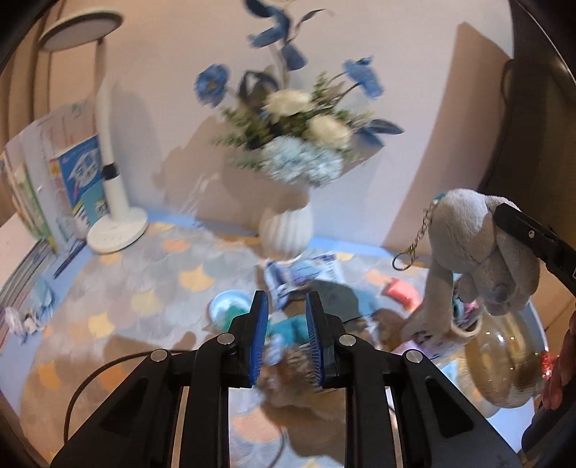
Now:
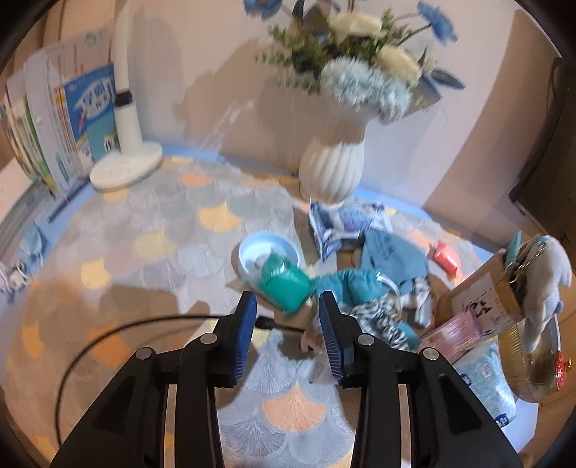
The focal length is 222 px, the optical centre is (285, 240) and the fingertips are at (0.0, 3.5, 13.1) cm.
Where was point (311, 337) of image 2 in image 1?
[266, 370]
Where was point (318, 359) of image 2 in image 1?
[272, 387]
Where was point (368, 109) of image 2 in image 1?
[302, 181]
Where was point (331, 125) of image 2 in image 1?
[279, 194]
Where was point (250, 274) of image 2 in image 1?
[219, 324]
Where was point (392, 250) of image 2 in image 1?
[334, 297]
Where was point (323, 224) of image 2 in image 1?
[277, 280]
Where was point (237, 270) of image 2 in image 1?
[210, 321]
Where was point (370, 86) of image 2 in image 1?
[301, 161]
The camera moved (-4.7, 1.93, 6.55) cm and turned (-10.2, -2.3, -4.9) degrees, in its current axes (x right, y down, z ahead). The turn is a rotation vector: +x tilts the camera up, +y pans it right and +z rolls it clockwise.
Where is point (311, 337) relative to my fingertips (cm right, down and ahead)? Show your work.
Match in image 1: (266, 370)
Lens distortion: too large to triangulate
Estimated depth ≈ 17.5 cm
Right of the camera ≈ 2.2 cm
Down from the camera ≈ 8.3 cm
From the fingertips = (right, down, depth) − fingertips = (2.2, 8.3, 17.5) − (0.0, 3.5, 13.1) = (2.2, 4.8, 4.4) cm
Between the fingers? no
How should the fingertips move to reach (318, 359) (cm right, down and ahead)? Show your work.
Match in image 1: (272, 387)
Lens distortion: too large to triangulate
Estimated depth ≈ 19.4 cm
Right of the camera ≈ 3.2 cm
Down from the camera ≈ 11.7 cm
From the fingertips = (right, down, depth) − fingertips = (3.2, 11.7, 19.4) − (0.0, 3.5, 13.1) = (3.2, 8.2, 6.3) cm
Between the fingers? no
